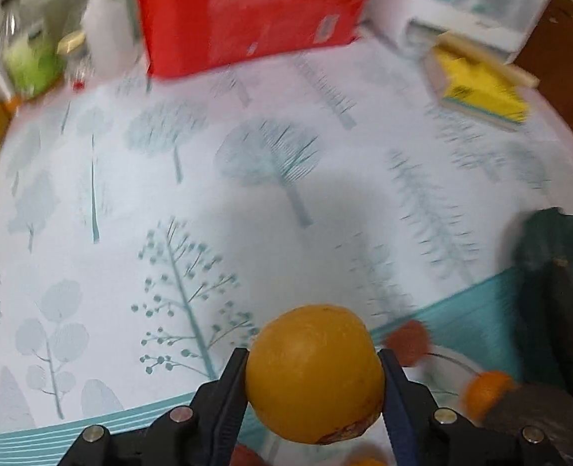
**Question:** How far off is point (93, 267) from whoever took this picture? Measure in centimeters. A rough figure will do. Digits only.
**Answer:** 20

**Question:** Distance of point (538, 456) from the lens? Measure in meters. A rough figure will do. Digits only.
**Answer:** 0.04

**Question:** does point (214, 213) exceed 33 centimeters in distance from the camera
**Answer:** No

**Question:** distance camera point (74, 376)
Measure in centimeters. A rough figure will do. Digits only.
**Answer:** 16

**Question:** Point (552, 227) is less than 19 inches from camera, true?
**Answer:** Yes

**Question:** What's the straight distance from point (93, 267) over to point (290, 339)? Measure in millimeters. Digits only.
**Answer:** 184

